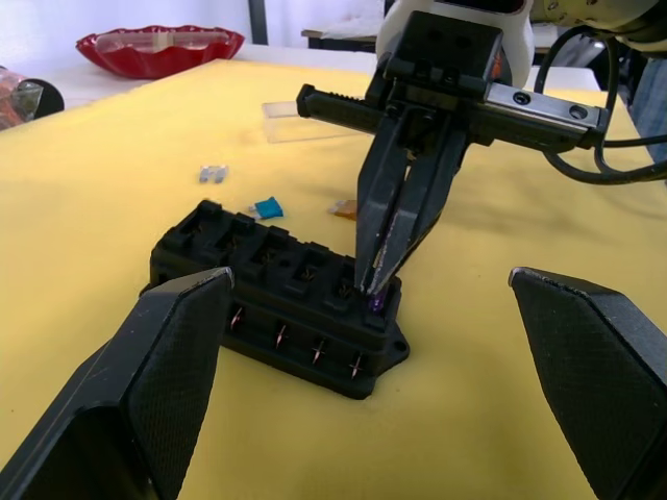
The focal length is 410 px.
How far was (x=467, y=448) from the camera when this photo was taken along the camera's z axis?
0.118 meters

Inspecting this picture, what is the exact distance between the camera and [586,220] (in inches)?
9.11

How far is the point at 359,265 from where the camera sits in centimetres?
14.7

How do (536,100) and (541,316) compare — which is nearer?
(541,316)

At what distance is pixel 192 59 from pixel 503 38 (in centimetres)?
55.8

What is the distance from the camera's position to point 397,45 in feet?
0.517

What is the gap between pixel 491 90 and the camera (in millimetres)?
153

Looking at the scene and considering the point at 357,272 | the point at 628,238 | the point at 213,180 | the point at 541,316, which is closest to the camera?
the point at 541,316

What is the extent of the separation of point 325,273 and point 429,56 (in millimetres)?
90

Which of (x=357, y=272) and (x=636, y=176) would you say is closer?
(x=357, y=272)

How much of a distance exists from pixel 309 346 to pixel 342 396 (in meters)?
0.021

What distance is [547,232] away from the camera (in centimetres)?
22.1

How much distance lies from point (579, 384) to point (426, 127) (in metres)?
0.110

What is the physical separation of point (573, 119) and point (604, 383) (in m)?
0.113

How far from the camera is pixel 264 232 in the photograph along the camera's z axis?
16.8cm

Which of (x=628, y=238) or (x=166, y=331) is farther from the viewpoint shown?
(x=628, y=238)

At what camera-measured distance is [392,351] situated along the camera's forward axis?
0.151 m

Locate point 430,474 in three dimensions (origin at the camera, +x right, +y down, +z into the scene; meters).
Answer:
(0.028, 0.064, 0.114)

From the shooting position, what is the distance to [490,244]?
0.692 ft

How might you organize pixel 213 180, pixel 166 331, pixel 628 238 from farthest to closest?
pixel 213 180 > pixel 628 238 > pixel 166 331

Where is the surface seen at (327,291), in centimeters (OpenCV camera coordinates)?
(-0.1, 1.6, 14.6)

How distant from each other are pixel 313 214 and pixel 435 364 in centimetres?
12.2

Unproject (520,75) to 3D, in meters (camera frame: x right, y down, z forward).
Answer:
(0.078, -0.071, 0.166)
